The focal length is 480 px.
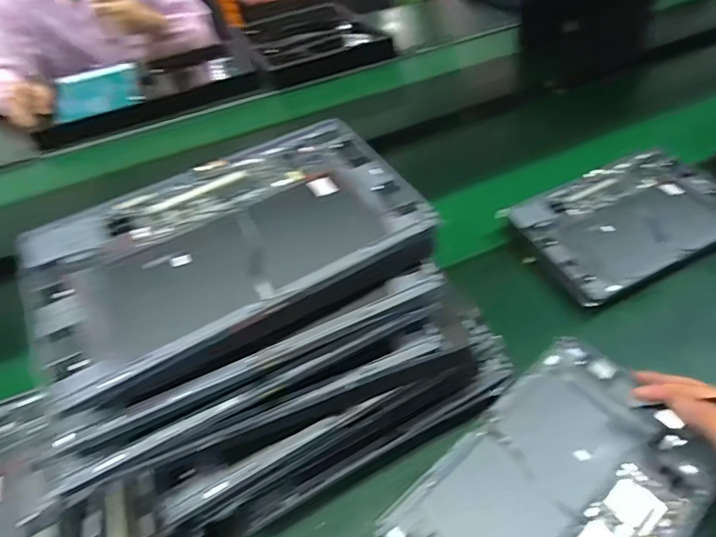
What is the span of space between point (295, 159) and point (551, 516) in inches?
13.93

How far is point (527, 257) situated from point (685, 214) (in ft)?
0.65

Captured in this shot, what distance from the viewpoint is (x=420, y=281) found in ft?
1.10

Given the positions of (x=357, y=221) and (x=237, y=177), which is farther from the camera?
(x=237, y=177)

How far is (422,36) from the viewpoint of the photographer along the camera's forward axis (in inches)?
81.66

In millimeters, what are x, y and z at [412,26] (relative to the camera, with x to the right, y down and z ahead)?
(245, -1068, 2095)

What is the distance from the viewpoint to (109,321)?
0.32 metres

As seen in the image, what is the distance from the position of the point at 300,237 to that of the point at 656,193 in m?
0.47

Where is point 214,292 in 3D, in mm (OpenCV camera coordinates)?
(-92, 15, 324)

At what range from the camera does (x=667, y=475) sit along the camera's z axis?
359 mm

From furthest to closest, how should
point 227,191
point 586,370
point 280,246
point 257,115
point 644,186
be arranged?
point 257,115
point 644,186
point 586,370
point 227,191
point 280,246

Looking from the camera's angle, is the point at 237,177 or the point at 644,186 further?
the point at 644,186

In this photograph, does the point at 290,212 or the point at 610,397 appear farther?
the point at 610,397

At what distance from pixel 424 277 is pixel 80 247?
0.24m

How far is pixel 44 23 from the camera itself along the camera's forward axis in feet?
4.00

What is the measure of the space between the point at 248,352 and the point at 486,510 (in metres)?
0.23

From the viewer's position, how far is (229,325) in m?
0.31

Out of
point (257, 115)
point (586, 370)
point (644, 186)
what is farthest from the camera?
point (257, 115)

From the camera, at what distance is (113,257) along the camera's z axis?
35.5 cm

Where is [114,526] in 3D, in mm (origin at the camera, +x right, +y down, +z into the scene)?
(-169, 182, 362)

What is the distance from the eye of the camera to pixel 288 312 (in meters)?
0.32

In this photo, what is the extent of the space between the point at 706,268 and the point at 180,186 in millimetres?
533

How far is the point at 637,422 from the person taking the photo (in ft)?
1.28
